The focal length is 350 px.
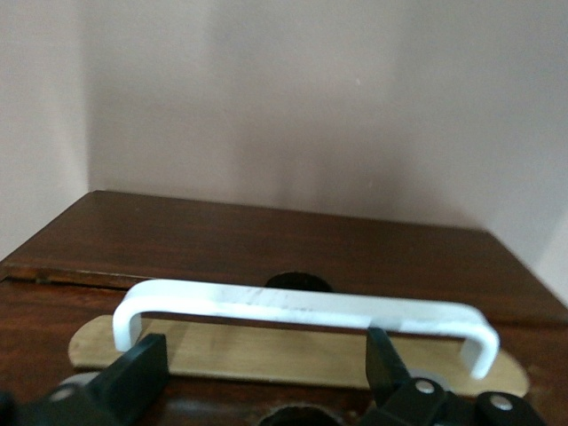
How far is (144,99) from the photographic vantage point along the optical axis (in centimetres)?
25.1

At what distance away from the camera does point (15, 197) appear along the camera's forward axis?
28.7cm

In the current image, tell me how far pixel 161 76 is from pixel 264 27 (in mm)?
80

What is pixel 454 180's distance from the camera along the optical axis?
0.928ft

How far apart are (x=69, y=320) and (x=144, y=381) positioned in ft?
0.227

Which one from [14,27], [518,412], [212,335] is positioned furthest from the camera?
[14,27]

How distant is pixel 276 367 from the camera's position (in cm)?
15.4

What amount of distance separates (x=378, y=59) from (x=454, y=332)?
185mm

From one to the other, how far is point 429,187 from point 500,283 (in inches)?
3.72

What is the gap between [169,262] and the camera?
0.206 m

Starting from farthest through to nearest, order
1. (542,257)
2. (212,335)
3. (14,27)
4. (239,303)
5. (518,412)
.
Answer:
(542,257) → (14,27) → (212,335) → (239,303) → (518,412)

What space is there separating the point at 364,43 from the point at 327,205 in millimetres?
125

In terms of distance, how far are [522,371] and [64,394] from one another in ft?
0.619

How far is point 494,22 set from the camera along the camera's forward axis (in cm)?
22.9

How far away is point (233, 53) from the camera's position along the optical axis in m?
0.237

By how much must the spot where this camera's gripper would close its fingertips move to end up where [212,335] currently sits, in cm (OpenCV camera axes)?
(-2.6, -0.5, 0.3)

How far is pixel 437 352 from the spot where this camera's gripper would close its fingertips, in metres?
0.083

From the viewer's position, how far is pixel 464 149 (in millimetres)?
270

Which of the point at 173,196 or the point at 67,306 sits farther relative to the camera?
the point at 173,196

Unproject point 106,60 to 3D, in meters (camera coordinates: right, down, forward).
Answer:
(-0.126, -0.109, 0.238)

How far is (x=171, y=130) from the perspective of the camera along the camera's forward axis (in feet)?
0.860

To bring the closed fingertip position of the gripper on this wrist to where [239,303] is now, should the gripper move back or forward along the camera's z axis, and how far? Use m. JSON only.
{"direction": "back", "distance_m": 0.023}

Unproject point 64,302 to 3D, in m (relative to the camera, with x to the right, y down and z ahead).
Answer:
(-0.117, 0.045, 0.180)

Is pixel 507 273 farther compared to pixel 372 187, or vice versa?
pixel 372 187

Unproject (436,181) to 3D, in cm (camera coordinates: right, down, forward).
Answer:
(12.3, -2.9, 28.3)

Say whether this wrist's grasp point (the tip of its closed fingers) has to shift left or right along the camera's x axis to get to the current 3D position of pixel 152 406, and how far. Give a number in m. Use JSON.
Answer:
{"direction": "left", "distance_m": 0.043}

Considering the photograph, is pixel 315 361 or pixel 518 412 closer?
pixel 518 412
